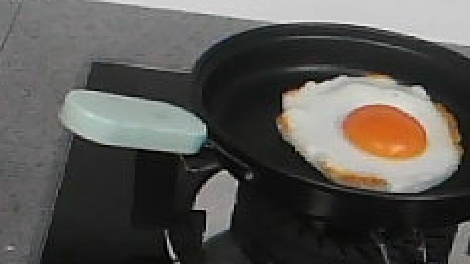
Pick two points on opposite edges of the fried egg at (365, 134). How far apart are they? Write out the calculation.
Actual span ≈ 8.8 cm
Edge pixels: (281, 134), (458, 134)
Span in pixels = 458 - 281 = 177 px
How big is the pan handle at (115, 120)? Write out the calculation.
Actual span ≈ 6.2 cm
Edge pixels: (62, 112), (207, 135)
Span in pixels = √((207 - 62)² + (135 - 112)²) = 147 px
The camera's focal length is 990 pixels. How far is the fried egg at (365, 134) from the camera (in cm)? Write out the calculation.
Distance from the camera = focal length · actual span / span in pixels = 990 · 8.8 / 177 = 49.2 cm
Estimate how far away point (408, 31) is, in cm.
74.7
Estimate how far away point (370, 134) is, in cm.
46.4
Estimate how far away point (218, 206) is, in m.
0.506
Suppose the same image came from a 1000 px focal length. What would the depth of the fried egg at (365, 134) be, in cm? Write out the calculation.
Distance from the camera = focal length · actual span / span in pixels = 1000 · 8.8 / 177 = 49.7 cm
